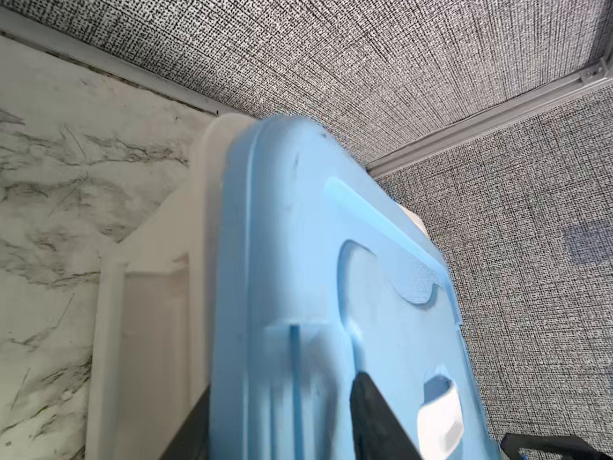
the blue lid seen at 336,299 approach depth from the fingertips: 1 in
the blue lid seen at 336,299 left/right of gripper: right
